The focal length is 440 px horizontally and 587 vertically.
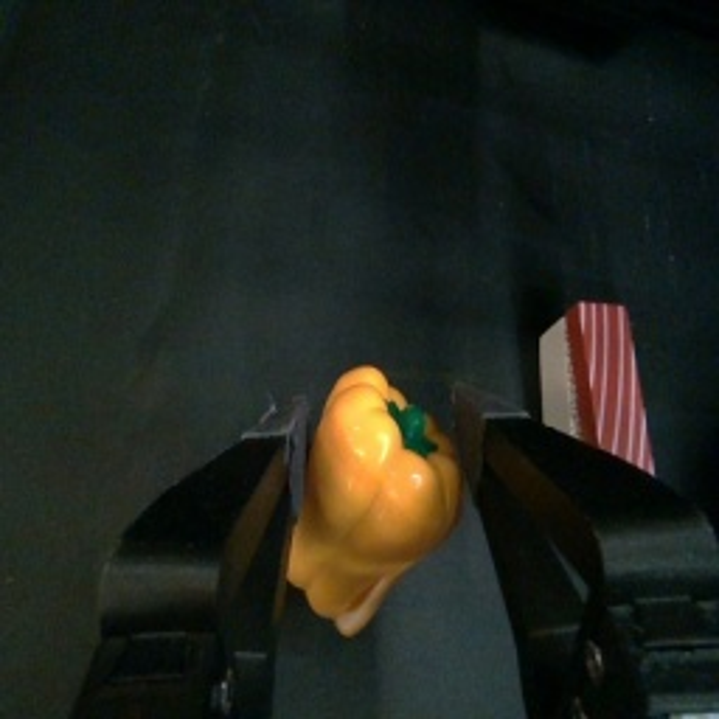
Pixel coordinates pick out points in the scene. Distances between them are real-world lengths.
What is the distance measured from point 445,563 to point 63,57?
0.246m

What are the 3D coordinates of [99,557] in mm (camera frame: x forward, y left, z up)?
(154, 92, -53)

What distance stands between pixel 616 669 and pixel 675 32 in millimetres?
394

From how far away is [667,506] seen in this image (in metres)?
0.075

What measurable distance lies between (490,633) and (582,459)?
0.359ft

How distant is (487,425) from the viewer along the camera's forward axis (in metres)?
0.117

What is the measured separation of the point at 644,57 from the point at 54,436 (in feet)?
1.293

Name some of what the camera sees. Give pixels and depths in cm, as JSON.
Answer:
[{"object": "squash", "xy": [374, 492], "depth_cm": 11.3}]

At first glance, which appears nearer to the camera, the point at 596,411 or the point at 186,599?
the point at 186,599

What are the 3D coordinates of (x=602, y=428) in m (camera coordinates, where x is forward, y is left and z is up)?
(0.180, -0.099, -0.022)

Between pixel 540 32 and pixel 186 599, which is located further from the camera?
pixel 540 32

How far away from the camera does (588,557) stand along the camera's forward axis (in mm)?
75

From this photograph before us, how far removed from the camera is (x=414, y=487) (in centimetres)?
11.2

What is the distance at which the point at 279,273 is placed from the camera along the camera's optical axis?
0.202 m

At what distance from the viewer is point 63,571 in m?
0.151

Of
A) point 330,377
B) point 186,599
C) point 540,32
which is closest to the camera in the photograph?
point 186,599

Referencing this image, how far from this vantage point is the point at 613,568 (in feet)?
0.232

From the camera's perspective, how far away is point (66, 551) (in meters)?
0.152
